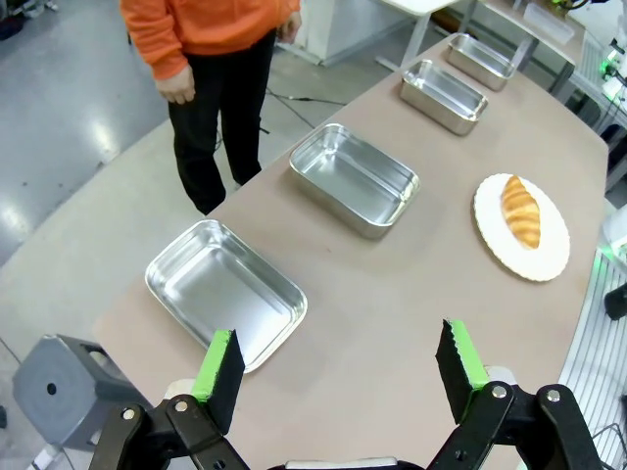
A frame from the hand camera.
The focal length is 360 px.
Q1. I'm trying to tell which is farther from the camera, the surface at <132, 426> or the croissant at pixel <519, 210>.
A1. I'd go with the croissant at pixel <519, 210>.

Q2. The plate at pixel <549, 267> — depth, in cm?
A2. Approximately 53.5 cm.

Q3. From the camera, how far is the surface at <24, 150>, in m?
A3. 1.606 m from the camera.

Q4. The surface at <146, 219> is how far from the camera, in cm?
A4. That's 150.9 cm.

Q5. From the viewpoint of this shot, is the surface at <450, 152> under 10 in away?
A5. No.

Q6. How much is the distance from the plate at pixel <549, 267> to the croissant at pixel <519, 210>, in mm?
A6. They're about 118 mm apart.

